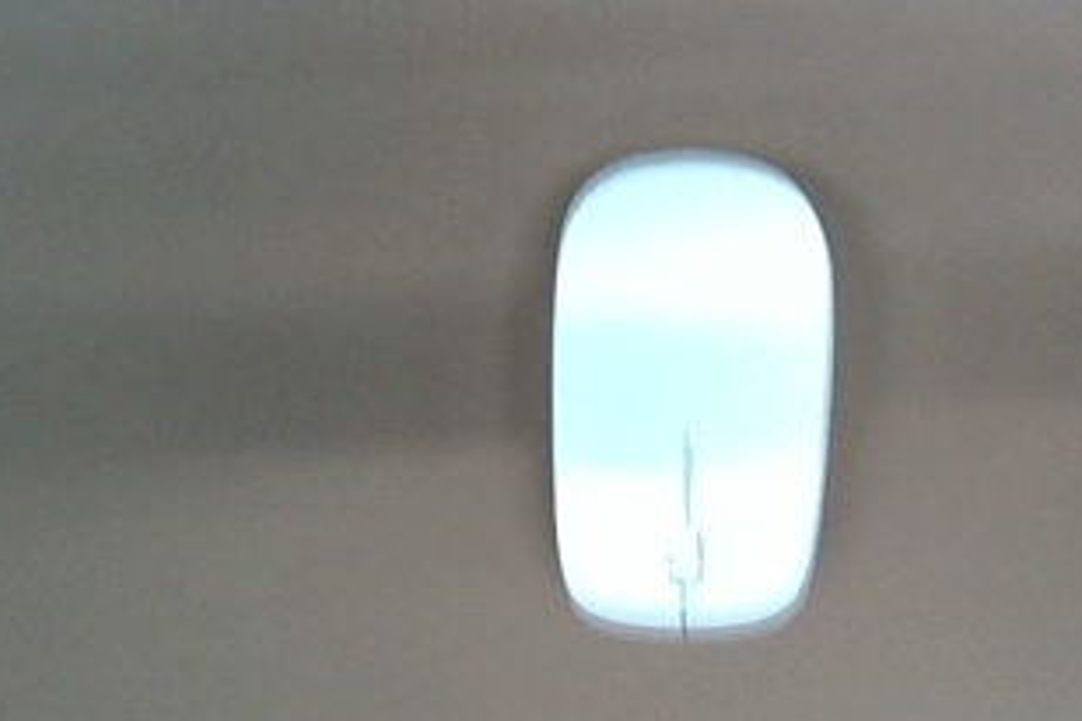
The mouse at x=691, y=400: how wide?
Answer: 6.1 centimeters.
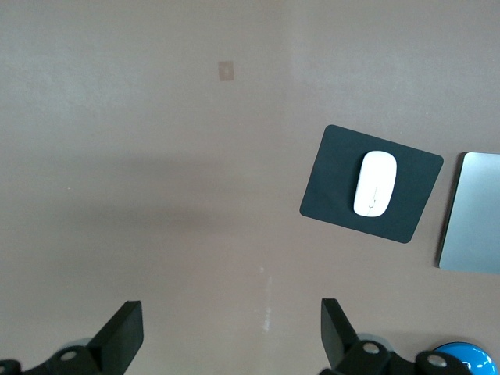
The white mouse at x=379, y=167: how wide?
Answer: 6.0 centimeters.
